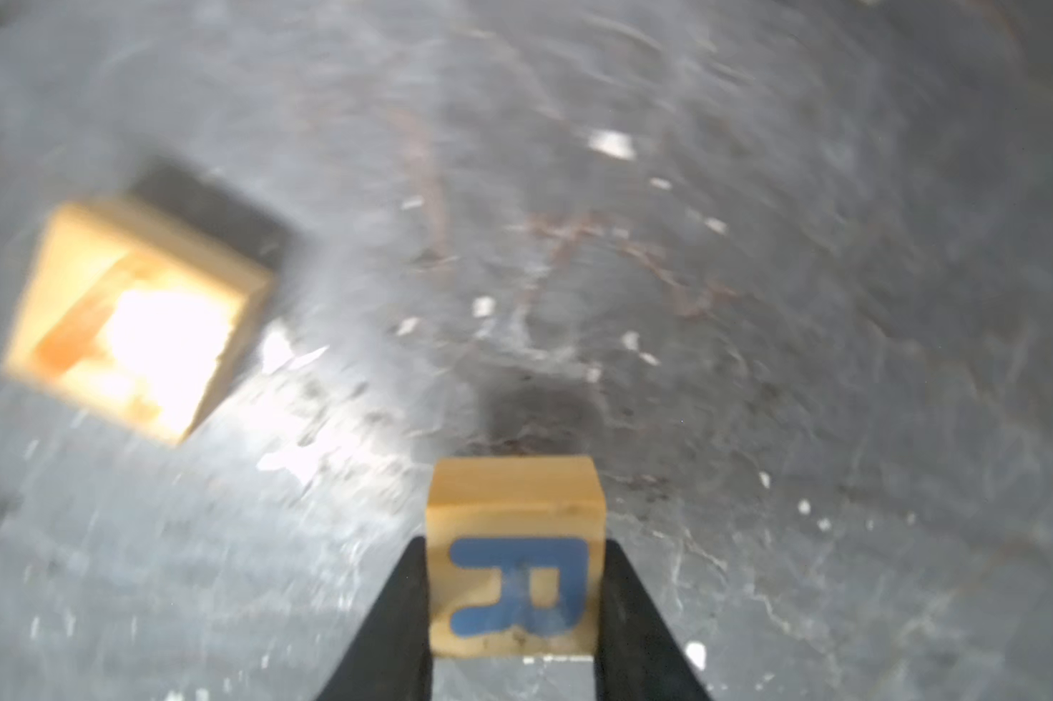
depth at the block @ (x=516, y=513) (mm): 80
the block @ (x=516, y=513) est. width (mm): 30
